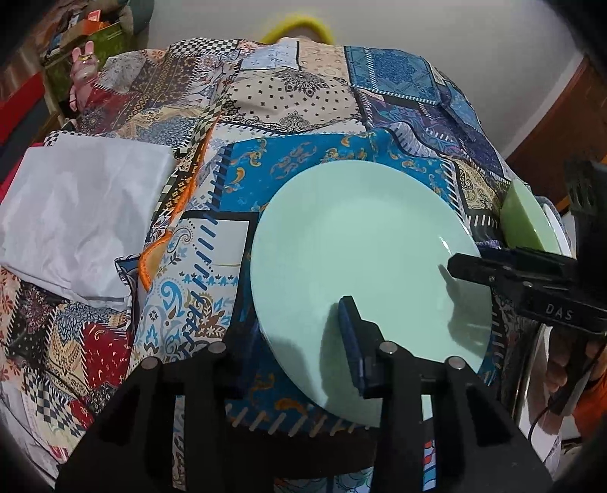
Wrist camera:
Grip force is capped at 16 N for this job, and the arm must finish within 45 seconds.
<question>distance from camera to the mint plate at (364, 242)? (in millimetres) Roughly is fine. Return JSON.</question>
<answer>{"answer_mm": 146}</answer>
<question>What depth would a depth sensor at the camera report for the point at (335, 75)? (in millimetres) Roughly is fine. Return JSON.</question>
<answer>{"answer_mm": 446}</answer>
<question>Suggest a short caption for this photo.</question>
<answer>A pale green plate lies on a colourful patchwork-print cloth in front of a gripper.</answer>
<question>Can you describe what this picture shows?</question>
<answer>A round pale green plate sits on a patchwork-patterned cloth, with white fabric on the left, black gripper jaws at the bottom, and another black gripper held by a hand on the right.</answer>
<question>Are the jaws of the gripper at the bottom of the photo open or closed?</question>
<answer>Open</answer>
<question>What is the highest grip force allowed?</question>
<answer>16 N</answer>
